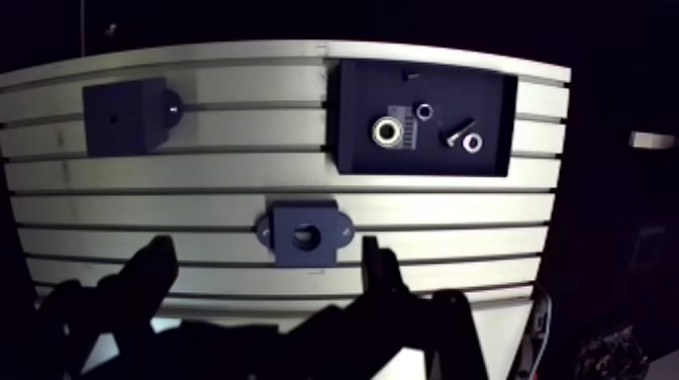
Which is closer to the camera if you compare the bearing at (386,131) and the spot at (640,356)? the bearing at (386,131)
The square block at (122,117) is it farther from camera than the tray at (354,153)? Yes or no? no
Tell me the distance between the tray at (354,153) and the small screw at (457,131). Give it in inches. 4.9 in
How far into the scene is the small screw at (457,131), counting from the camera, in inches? 17.2 in
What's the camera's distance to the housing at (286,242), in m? 0.451 m
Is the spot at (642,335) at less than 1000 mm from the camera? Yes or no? no
